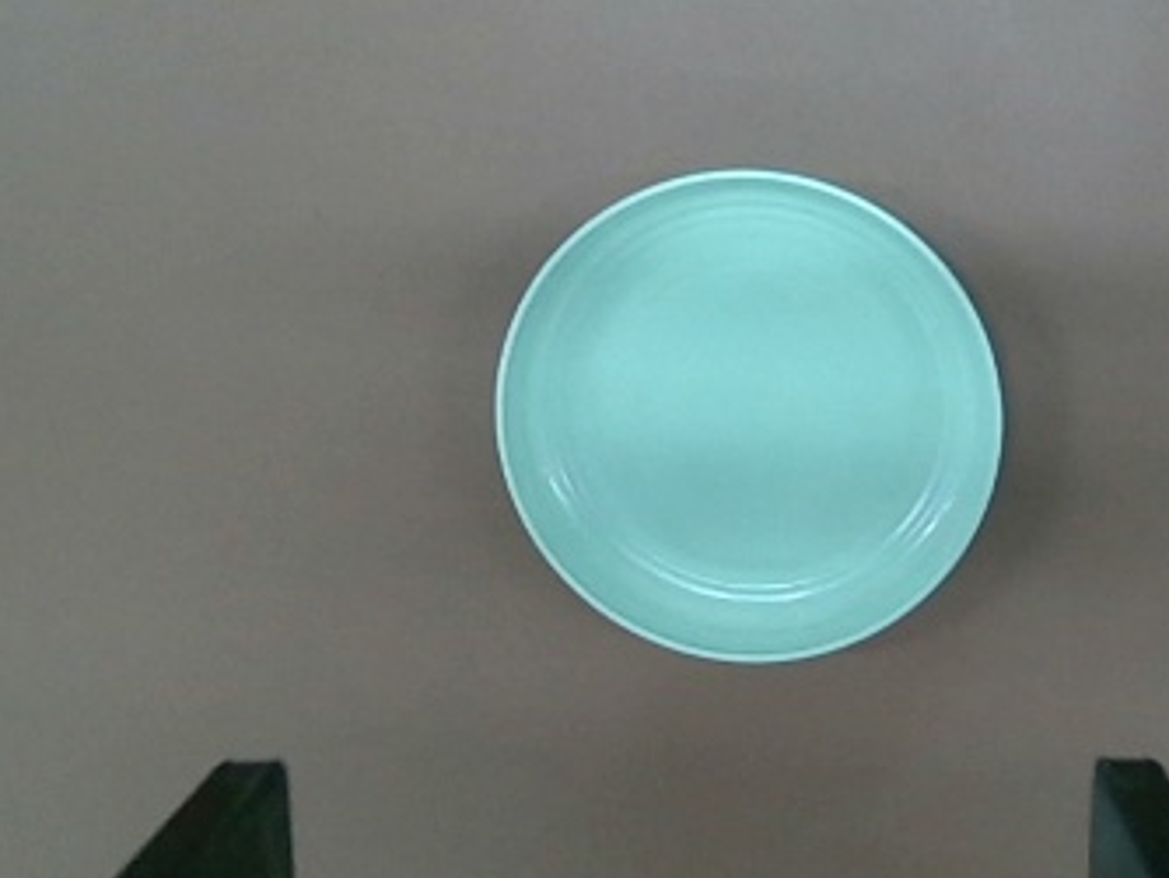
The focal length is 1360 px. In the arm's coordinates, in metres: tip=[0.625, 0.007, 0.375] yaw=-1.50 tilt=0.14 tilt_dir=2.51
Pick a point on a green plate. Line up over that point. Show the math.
Green plate: pixel (747, 421)
Where the gripper would land: (840, 251)
Gap right in the image ≈ -0.038 m
Gap up in the image ≈ -0.069 m
Image right, in the arm's axes = (cos(yaw), sin(yaw)) = (cos(-1.50), sin(-1.50)) = (0.071, -0.997)
Image up, in the arm's axes = (-sin(yaw), cos(yaw)) = (0.997, 0.071)
Move = gap right * image right + gap up * image up = -0.038 * (0.071, -0.997) + (-0.069) * (0.997, 0.071) = (-0.071, 0.033) m
New position = tip + move = (0.625, 0.007) + (-0.071, 0.033) = (0.554, 0.040) m
Length of the move = sqrt((-0.071)^2 + 0.033^2) = 0.078 m
Already lined up (within 0.02 m)? 0.078 >= 0.02, so no
